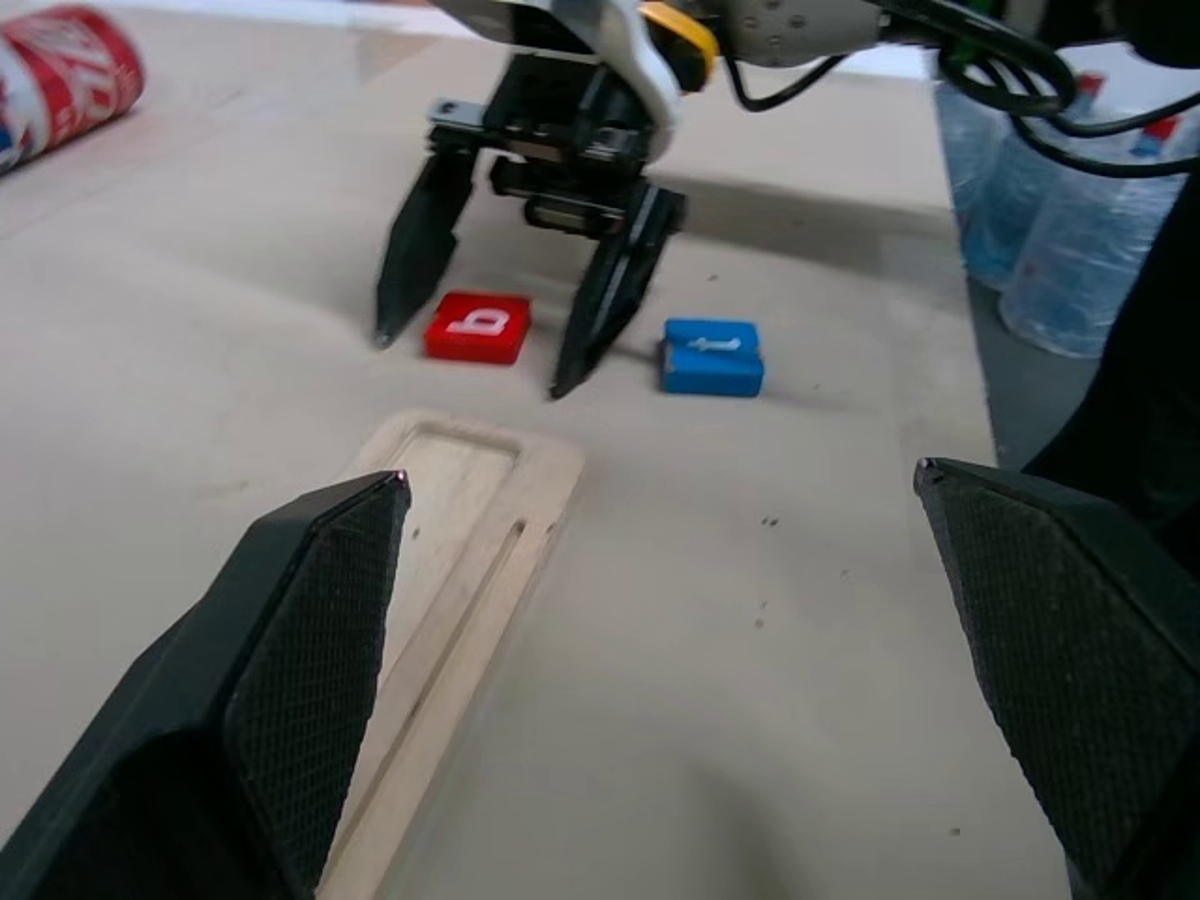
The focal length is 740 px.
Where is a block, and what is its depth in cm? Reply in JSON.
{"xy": [477, 327], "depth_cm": 24.5}
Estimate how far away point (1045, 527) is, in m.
0.07
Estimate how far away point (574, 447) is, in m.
0.21
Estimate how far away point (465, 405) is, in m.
0.23
